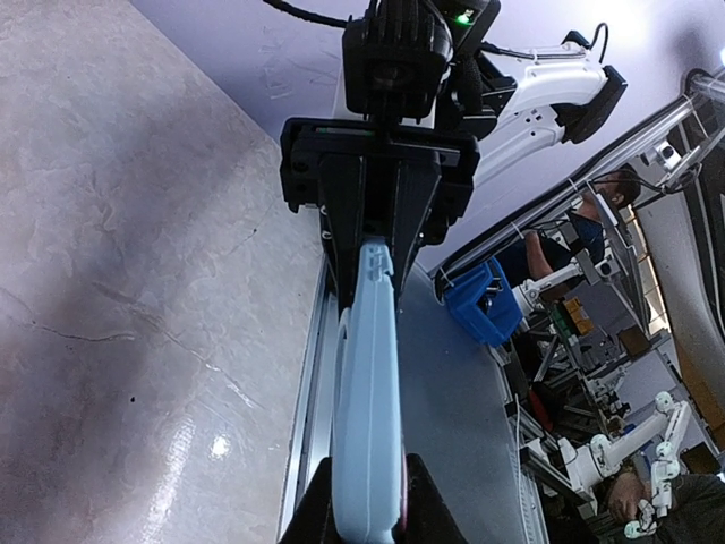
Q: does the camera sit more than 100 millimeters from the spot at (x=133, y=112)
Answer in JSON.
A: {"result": true}
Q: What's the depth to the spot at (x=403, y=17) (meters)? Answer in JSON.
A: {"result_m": 0.110}
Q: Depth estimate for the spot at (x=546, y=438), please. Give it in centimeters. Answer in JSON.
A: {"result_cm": 80.8}
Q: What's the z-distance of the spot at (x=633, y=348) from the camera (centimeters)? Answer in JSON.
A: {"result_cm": 311.1}
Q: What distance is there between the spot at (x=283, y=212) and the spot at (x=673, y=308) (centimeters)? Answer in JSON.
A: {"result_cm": 539.5}
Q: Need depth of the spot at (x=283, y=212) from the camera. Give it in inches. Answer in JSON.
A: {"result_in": 19.5}
